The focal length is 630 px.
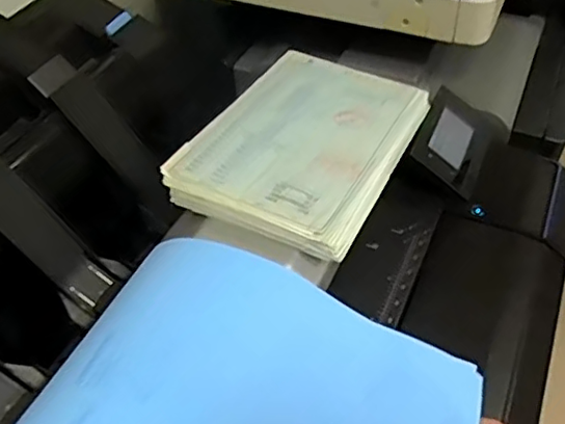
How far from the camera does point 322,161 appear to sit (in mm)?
726

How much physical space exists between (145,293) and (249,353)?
120 millimetres

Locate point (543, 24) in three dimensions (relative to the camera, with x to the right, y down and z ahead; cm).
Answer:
(55.0, -39.5, 130.1)

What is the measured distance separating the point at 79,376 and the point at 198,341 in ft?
0.361

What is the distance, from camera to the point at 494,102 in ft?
4.139

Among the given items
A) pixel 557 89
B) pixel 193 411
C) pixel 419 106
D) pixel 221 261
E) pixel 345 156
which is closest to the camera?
pixel 193 411

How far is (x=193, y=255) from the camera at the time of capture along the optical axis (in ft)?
2.192

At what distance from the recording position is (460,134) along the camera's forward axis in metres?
0.871

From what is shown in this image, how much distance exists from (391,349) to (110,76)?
54.8cm

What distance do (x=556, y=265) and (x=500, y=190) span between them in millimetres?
129

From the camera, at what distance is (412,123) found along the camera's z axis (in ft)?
2.652

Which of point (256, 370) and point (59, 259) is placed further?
point (59, 259)

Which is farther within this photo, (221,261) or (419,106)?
(419,106)

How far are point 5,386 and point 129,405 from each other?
17.5 cm

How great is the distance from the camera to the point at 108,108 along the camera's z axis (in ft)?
2.568

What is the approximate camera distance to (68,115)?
0.761m

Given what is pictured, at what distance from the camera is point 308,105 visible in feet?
2.647

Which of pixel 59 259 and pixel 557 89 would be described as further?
pixel 557 89

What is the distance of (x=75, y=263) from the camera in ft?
2.393

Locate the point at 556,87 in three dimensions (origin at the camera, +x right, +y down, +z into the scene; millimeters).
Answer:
(516, -234, 1164)

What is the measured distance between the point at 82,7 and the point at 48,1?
0.151 feet

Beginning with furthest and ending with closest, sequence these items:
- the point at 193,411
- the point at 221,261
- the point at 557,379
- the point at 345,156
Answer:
the point at 557,379 > the point at 345,156 > the point at 221,261 > the point at 193,411

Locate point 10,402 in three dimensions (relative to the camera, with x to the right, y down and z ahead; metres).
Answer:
(-0.274, 0.192, 0.644)
